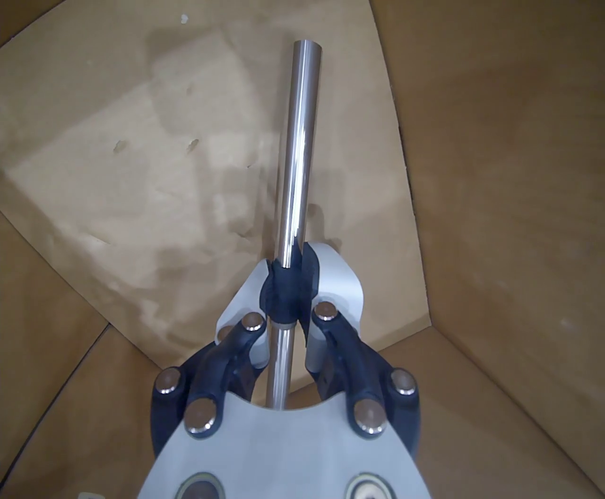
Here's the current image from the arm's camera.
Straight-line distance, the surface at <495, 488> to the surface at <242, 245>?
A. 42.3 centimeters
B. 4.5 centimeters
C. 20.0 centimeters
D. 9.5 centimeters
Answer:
C. 20.0 centimeters
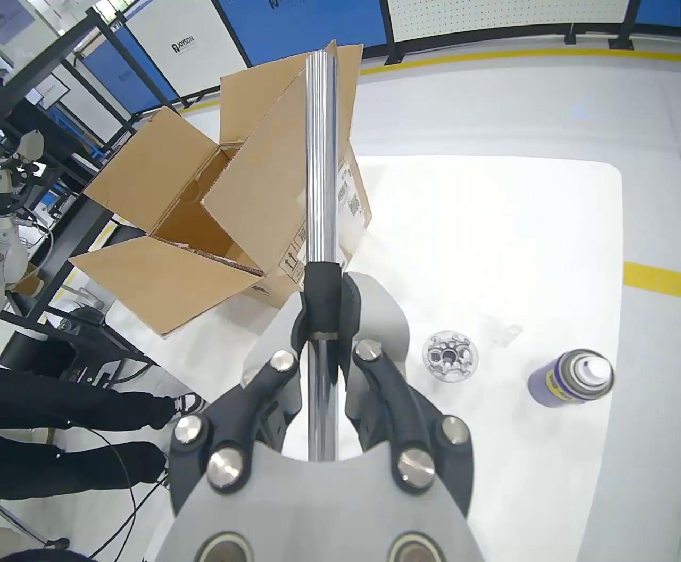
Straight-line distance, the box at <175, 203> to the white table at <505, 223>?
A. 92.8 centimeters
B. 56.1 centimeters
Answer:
B. 56.1 centimeters
